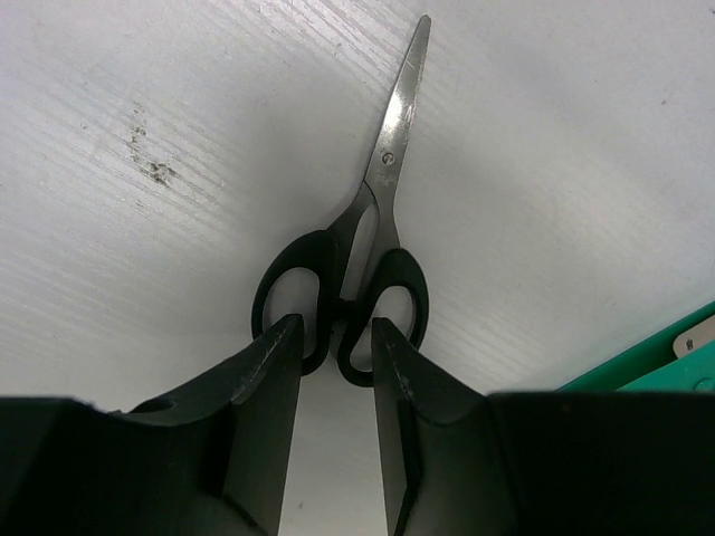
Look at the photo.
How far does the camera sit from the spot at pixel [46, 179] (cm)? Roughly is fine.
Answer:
12 centimeters
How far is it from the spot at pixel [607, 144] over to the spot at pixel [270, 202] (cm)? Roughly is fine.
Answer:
11 centimeters
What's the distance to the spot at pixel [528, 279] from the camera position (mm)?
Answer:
154 millimeters
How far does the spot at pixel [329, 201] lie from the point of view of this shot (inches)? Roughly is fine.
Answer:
5 inches
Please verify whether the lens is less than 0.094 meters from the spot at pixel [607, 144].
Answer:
nope
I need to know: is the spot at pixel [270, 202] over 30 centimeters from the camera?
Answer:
nope
